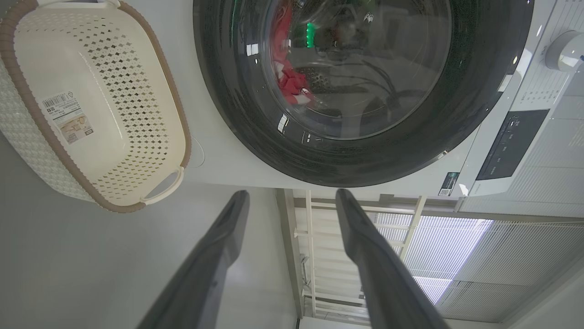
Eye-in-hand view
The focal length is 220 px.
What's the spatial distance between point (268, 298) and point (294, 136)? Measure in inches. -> Approximately 59.2 inches.
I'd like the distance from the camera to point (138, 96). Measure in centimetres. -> Approximately 44.6 centimetres.
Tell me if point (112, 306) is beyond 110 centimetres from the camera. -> No.
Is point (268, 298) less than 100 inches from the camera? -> Yes.
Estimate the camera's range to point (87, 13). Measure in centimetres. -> Approximately 30.9 centimetres.
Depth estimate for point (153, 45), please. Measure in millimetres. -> Approximately 387 millimetres.
